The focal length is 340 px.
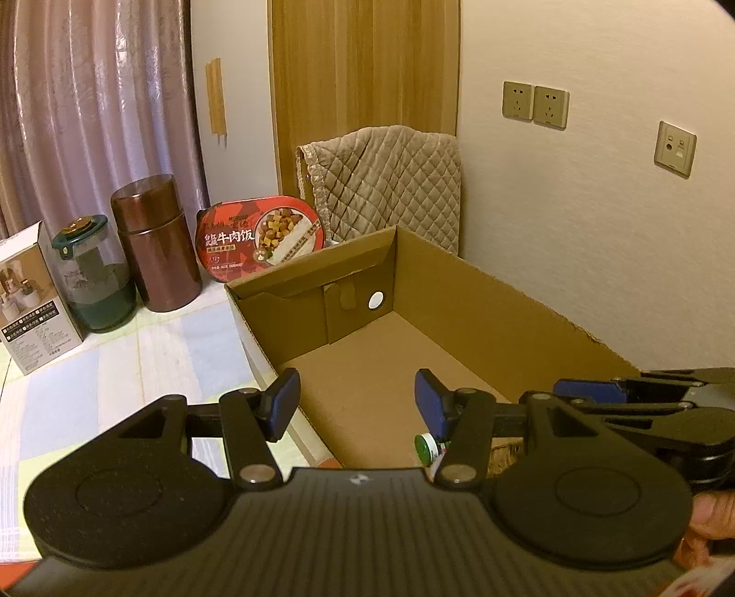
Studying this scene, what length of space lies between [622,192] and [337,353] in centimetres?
62.9

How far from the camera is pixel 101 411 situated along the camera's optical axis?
304mm

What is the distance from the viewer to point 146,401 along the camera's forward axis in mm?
328

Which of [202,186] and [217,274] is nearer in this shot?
[217,274]

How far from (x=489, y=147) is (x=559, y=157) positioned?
192mm

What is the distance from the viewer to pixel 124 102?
0.839 m

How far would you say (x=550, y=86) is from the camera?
555 mm

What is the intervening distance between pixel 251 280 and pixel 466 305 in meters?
0.216

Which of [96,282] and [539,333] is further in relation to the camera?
[96,282]

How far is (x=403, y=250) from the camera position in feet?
1.314

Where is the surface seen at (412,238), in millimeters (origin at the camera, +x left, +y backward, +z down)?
(-57, -381, -61)

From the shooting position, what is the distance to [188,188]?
117.8 centimetres

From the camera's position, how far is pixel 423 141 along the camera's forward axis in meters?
0.686

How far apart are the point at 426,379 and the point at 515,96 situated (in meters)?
0.767

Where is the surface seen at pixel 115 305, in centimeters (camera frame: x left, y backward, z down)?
(36.4, -41.3, 1.9)

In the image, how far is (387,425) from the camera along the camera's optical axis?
0.322 m

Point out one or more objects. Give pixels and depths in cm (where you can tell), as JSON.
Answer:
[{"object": "brown canister", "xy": [156, 244], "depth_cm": 41.6}, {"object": "green-lidded glass jar", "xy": [94, 276]}, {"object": "quilted chair", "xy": [381, 184], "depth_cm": 66.3}, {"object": "red meal tub", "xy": [260, 237], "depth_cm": 50.5}, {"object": "white carton", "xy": [32, 299]}, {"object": "open cardboard box", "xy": [483, 317], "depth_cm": 33.2}]

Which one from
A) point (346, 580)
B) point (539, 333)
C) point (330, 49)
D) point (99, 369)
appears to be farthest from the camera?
point (330, 49)
